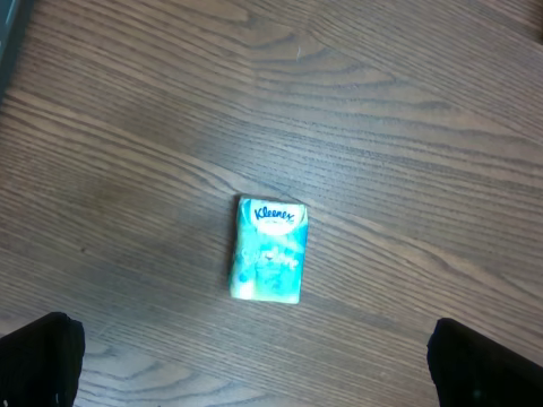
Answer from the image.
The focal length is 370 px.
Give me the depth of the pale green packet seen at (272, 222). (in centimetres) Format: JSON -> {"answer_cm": 26.8}
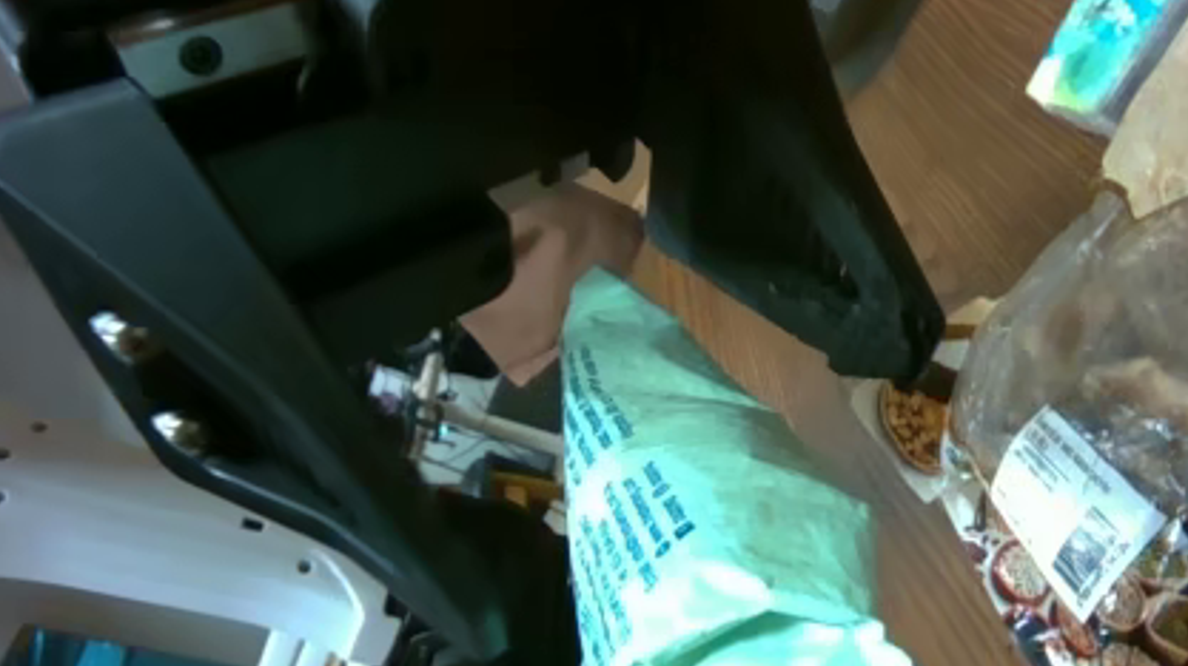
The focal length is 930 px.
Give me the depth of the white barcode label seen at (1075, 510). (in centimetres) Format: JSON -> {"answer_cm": 25.1}
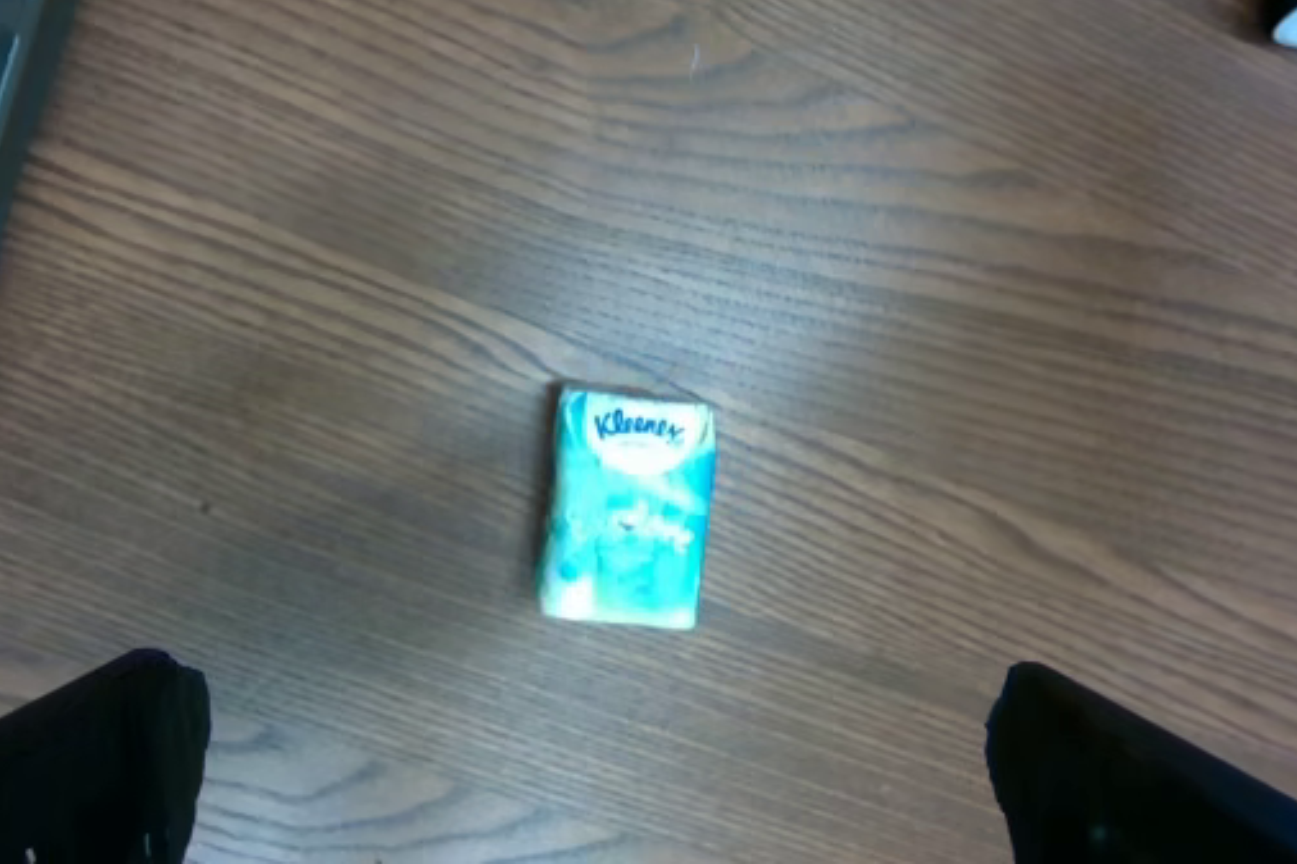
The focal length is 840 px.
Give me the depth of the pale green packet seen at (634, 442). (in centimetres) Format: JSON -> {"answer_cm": 26.8}
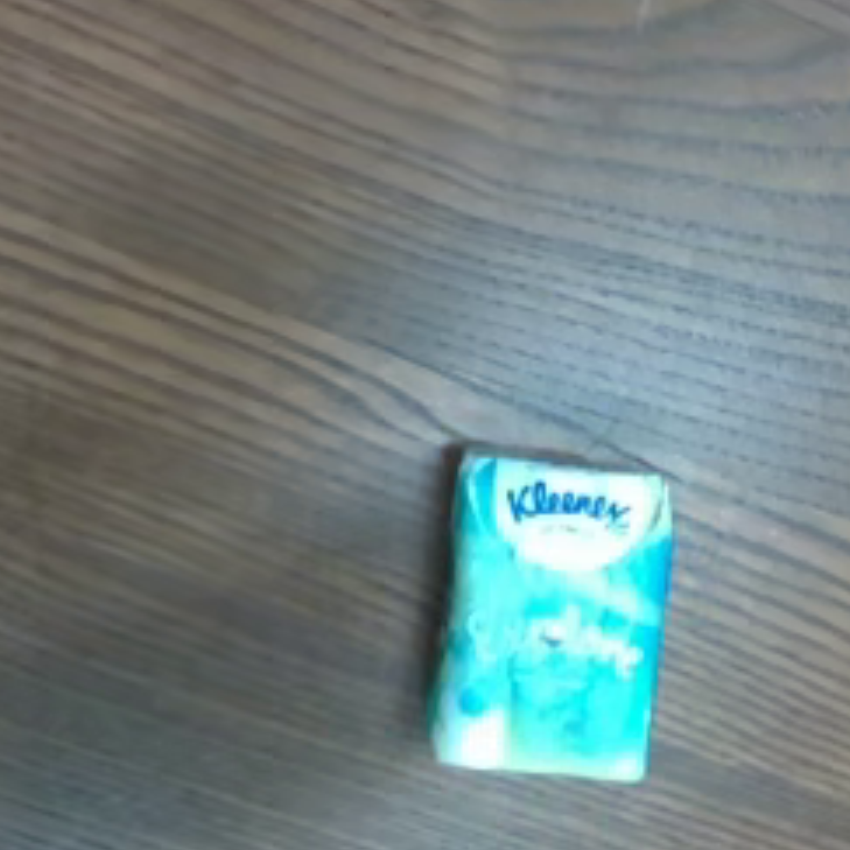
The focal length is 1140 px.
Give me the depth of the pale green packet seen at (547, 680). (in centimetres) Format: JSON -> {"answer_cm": 26.9}
